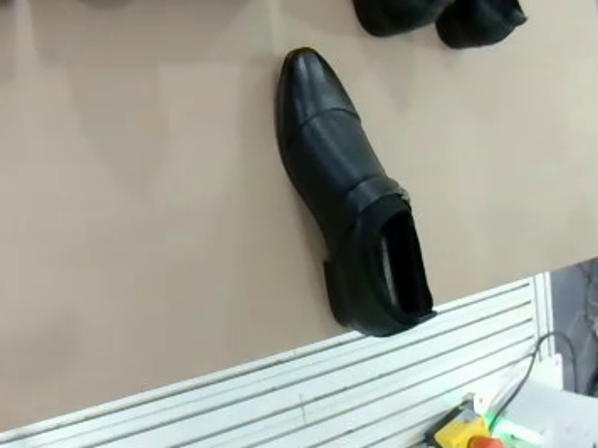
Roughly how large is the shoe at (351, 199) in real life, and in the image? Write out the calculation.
True size ≈ 27.2 cm
Edges: (301, 48), (396, 332)
Apparent size = sqrt((396 - 301)^2 + (332 - 48)^2) = 299 px
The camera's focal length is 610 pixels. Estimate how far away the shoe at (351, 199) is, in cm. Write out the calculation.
Distance = focal length * true size / apparent size = 610 * 27.2 / 299 = 55.5 cm
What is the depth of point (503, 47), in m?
0.695
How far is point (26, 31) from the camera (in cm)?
42.9
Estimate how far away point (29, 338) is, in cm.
45.4
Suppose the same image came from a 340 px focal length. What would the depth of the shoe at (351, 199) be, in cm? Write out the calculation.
Distance = focal length * true size / apparent size = 340 * 27.2 / 299 = 30.9 cm
